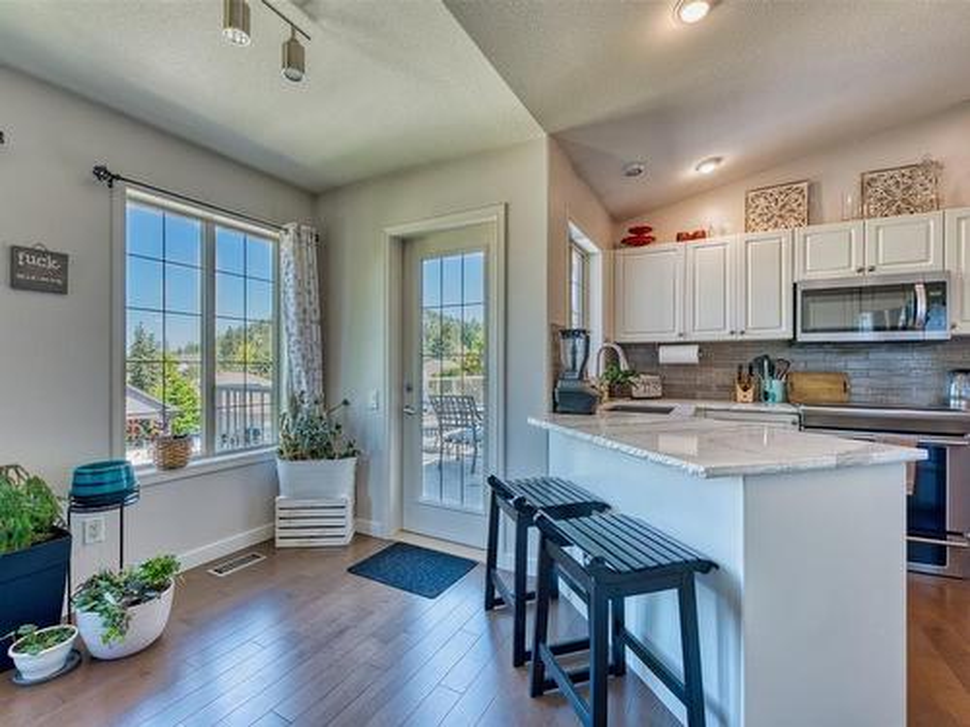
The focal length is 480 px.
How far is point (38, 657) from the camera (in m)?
1.843
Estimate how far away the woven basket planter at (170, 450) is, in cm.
279.7
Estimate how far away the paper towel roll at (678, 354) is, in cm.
409.8
